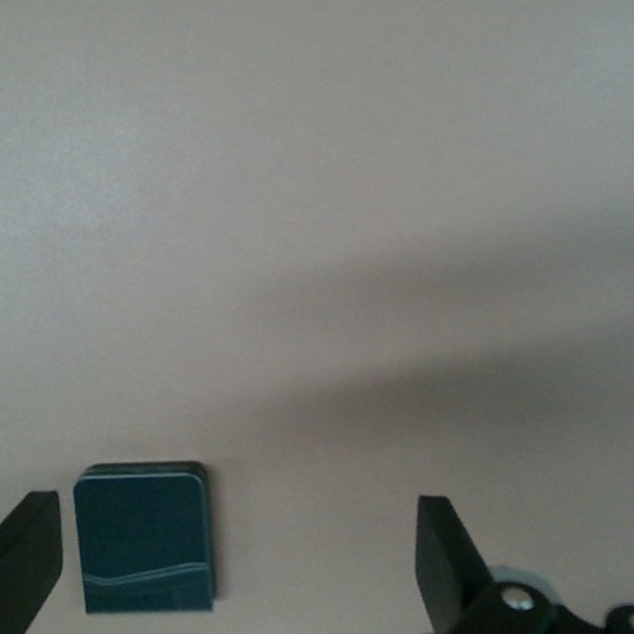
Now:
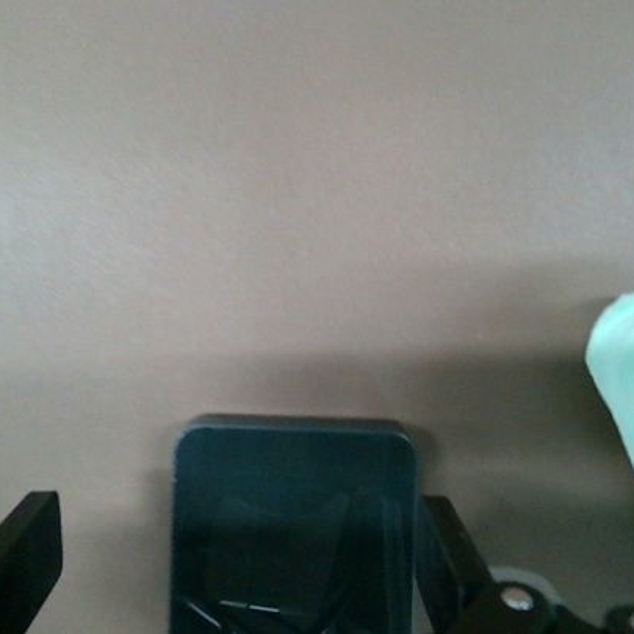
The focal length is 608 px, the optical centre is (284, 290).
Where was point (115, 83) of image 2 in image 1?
[602, 40]
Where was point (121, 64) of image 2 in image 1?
[605, 27]
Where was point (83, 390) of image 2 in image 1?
[607, 233]
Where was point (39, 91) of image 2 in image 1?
[555, 53]
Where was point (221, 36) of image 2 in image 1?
out of view
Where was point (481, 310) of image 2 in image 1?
out of view
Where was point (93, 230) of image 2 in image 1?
[601, 135]
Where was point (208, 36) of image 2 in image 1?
out of view
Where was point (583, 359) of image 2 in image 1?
out of view
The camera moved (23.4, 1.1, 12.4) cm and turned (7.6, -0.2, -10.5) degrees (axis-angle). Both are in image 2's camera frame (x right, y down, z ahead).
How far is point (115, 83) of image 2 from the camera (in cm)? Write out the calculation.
In image 1: (602, 40)
Lens distortion: small
With the camera's turn undone = (602, 40) rotated by (-7.6, 0.2, 10.5) degrees = (624, 188)
Disparity in x = 624 - 115 = 509 px
Pixels from centre = 624 - 284 = 340 px
Depth = (focal length · move right - pixels from centre · move ahead) / disparity = (608 · 23.4 - 340 · 12.4) / 509 = (14227.2 - 4216) / 509 = 10011.2 / 509 = 19.7 cm
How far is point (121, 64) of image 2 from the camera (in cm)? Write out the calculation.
In image 1: (605, 27)
Lens distortion: small
With the camera's turn undone = (605, 27) rotated by (-7.6, 0.2, 10.5) degrees = (629, 177)
Disparity in x = 629 - 121 = 508 px
Pixels from centre = 629 - 284 = 345 px
Depth = (focal length · move right - pixels from centre · move ahead) / disparity = (608 · 23.4 - 345 · 12.4) / 508 = (14227.2 - 4278) / 508 = 9949.2 / 508 = 19.6 cm
